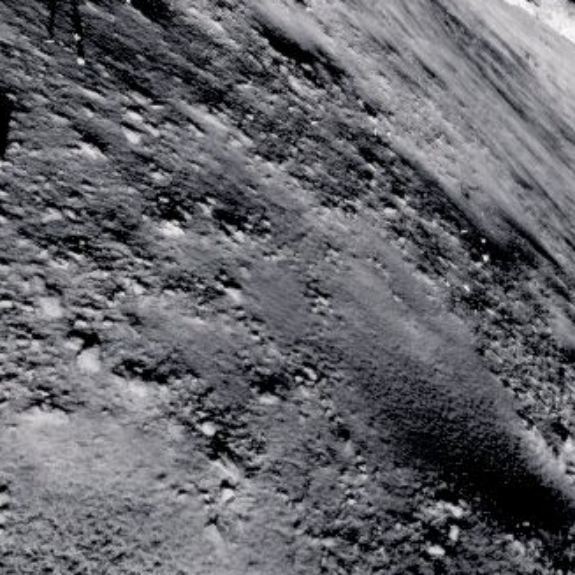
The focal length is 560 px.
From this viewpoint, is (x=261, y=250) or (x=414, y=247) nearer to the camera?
(x=261, y=250)

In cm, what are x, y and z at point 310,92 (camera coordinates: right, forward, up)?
(16, 370, 133)

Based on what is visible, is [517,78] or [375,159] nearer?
[375,159]

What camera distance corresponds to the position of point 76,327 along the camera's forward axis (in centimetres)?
143

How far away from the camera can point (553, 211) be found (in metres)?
8.43

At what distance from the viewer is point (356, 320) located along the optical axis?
88.9 inches

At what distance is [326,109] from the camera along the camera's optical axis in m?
3.73

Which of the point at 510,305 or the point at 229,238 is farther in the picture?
the point at 510,305

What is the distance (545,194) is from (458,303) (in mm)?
7285

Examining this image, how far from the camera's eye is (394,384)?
2155 mm

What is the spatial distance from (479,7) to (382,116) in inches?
945

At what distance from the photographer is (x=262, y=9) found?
3.92m

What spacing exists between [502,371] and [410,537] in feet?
4.86

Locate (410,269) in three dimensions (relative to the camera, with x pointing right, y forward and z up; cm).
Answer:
(67, 295, 10)

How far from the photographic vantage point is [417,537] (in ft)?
5.66

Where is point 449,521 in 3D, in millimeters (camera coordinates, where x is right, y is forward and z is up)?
(532, 1865, -738)

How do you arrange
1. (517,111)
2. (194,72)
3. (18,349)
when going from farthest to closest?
(517,111) > (194,72) > (18,349)

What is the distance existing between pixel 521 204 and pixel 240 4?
14.4 feet

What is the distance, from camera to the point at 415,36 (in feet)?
27.2

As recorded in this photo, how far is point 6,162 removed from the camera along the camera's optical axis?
160cm

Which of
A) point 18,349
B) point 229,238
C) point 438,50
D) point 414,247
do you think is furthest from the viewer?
point 438,50

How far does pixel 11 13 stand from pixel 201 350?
1.40 meters

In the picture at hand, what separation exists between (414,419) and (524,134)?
11979 millimetres
